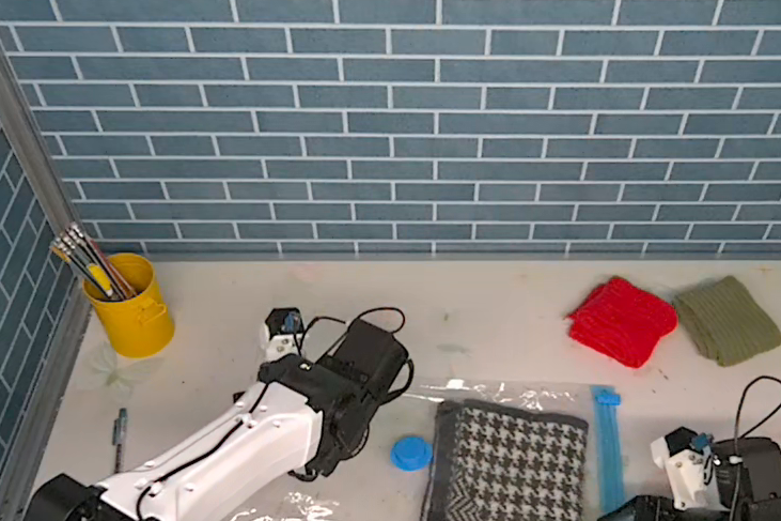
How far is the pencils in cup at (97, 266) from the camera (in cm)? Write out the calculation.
Physical span ≈ 11.6 cm
Endpoints: (64, 234), (130, 299)
Span in pixels = √((130 − 64)² + (299 − 234)²) = 93 px
Focal length ≈ 790 px
Distance = focal length × physical span ÷ span in pixels = 790 × 11.6 ÷ 93 = 98.5 cm
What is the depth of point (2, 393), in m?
1.051
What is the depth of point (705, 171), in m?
1.145
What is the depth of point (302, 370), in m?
0.653
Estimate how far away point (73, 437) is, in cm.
104.0
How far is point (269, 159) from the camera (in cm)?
113.0
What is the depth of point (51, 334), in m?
1.184
